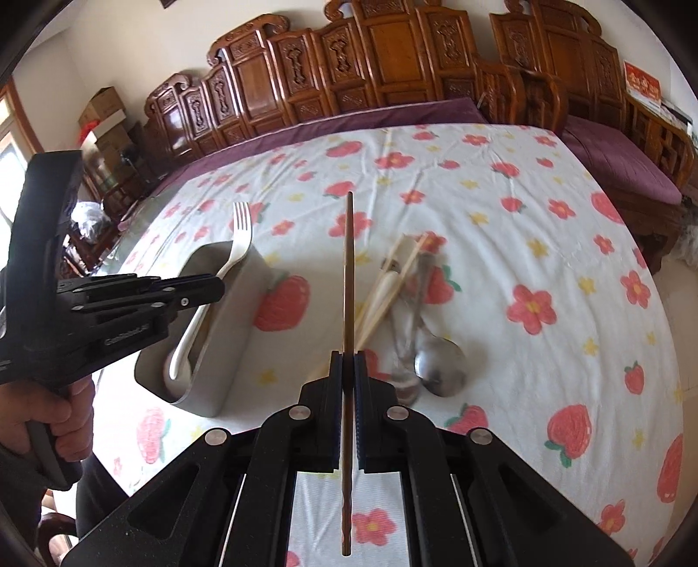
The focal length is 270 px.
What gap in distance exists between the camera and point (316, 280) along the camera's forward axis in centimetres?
30.9

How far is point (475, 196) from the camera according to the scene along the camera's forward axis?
1.065 ft

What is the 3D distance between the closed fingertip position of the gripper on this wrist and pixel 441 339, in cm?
11.9

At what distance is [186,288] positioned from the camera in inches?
6.02

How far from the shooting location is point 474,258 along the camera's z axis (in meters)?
0.267

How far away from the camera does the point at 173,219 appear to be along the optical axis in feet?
1.900

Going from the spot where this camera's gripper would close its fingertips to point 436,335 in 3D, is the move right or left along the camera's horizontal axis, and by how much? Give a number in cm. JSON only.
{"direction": "right", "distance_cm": 7.9}

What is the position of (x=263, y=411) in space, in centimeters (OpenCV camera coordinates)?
(-8.0, 11.2, 23.2)

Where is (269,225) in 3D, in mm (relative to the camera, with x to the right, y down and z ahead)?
(-124, -109, 407)

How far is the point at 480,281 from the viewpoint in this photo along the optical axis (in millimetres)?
250

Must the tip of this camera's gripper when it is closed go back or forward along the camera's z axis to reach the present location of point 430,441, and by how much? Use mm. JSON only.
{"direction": "back", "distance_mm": 64}

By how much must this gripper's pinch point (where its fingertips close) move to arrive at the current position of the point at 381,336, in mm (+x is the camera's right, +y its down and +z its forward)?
(30, 3, 118)

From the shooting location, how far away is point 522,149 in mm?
374

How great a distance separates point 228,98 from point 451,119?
1164mm

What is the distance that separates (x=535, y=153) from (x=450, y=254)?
335 mm

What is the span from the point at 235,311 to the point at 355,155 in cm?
38.0

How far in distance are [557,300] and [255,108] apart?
1492 mm

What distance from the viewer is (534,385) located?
17.8 cm

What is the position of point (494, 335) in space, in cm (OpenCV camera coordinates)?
(13.2, 3.7, 21.5)

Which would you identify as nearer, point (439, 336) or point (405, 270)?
point (439, 336)

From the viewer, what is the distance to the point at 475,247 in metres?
0.276

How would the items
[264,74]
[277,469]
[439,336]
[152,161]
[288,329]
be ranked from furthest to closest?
1. [152,161]
2. [264,74]
3. [288,329]
4. [439,336]
5. [277,469]

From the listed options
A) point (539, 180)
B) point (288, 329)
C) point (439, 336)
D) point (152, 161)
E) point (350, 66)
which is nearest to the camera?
point (439, 336)

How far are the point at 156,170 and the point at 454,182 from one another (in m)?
2.075

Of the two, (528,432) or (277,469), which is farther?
(528,432)

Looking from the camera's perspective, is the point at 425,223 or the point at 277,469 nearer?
the point at 277,469

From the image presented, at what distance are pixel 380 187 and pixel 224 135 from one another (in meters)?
1.369
